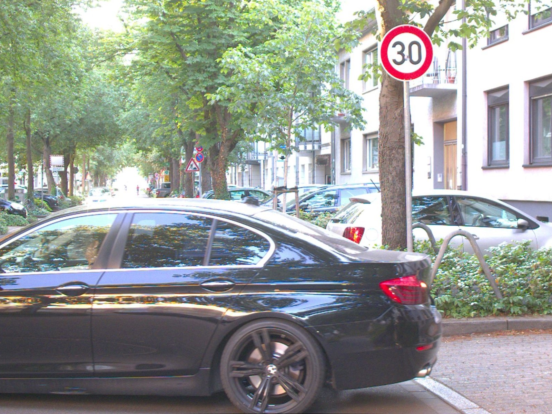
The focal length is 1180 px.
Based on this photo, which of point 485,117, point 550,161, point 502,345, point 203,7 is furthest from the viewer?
point 203,7

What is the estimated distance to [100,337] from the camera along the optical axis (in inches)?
306

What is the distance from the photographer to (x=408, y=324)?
24.9 feet

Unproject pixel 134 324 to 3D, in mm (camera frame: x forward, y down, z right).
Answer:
(7704, 763, -924)

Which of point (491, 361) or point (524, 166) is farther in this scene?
point (524, 166)

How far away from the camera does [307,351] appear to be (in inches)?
298

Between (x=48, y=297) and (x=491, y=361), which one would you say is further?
(x=491, y=361)

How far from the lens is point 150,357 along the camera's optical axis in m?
7.70

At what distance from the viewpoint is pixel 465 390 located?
903 cm

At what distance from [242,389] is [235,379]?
0.68 feet

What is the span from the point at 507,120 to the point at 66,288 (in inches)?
924

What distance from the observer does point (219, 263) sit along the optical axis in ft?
30.6

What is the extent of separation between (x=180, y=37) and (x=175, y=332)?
113 ft

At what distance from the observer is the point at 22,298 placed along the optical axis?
7880 millimetres

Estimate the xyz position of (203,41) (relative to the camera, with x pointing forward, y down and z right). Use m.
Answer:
(40.05, -5.56, -2.47)

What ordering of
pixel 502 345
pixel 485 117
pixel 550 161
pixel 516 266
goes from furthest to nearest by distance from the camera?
pixel 485 117
pixel 550 161
pixel 516 266
pixel 502 345

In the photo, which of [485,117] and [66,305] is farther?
[485,117]

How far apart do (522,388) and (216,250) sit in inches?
110

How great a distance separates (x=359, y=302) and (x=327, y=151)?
164 feet

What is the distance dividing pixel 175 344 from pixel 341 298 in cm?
112

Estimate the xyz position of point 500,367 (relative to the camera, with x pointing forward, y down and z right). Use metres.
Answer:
(10.15, 1.37, 1.93)

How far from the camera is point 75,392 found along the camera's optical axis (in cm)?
781

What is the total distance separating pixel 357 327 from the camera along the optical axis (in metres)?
7.58
